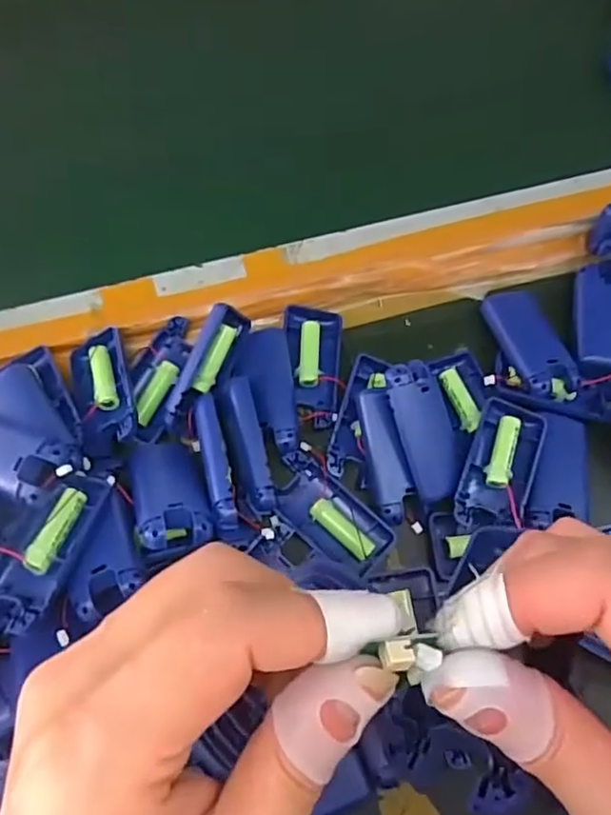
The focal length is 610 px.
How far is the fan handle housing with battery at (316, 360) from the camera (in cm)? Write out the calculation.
Opposite edges: (322, 310), (316, 429)
True span ≈ 9.0 cm
Span in the image = √((322 − 316)² + (429 − 310)²) = 119 px
Distance = focal length × true span ÷ span in the image = 610 × 9.0 ÷ 119 = 46.1 cm
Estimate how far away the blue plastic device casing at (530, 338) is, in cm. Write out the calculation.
Opposite edges: (497, 293), (564, 400)
True span ≈ 9.7 cm
Span in the image = √((564 − 497)² + (400 − 293)²) = 126 px
Distance = focal length × true span ÷ span in the image = 610 × 9.7 ÷ 126 = 47.0 cm
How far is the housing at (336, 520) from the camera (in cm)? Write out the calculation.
Opposite edges: (285, 460), (389, 550)
True span ≈ 9.4 cm
Span in the image = √((389 − 285)² + (550 − 460)²) = 138 px
Distance = focal length × true span ÷ span in the image = 610 × 9.4 ÷ 138 = 41.6 cm
